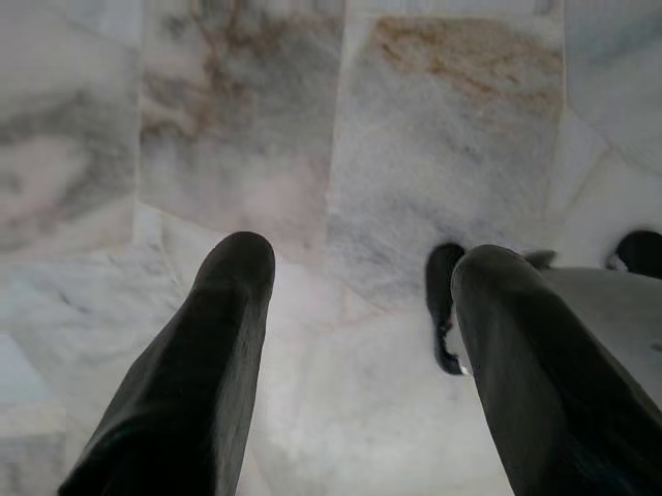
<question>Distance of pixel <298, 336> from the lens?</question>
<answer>About 67.6 cm from the camera.</answer>
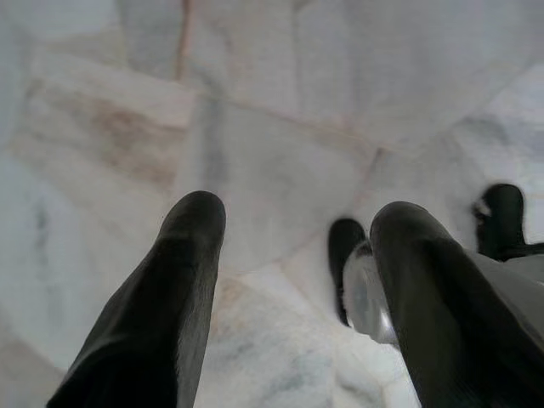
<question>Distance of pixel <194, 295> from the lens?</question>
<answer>About 6.6 cm from the camera.</answer>
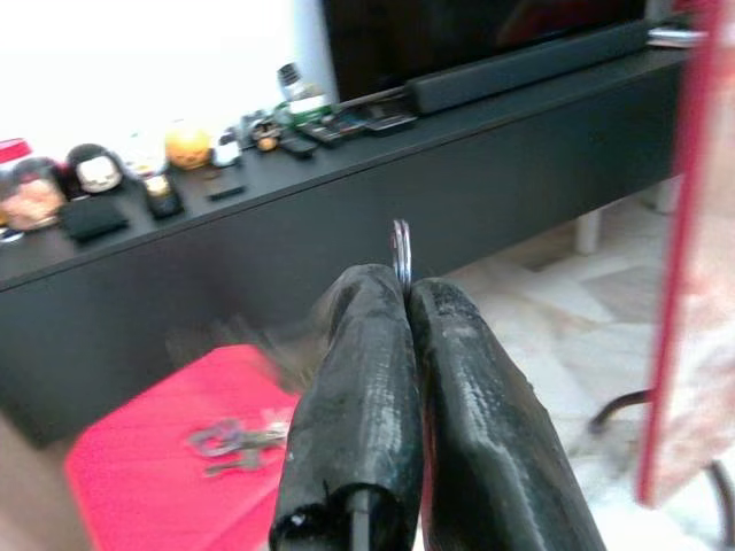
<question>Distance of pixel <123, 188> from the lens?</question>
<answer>About 102.4 cm from the camera.</answer>
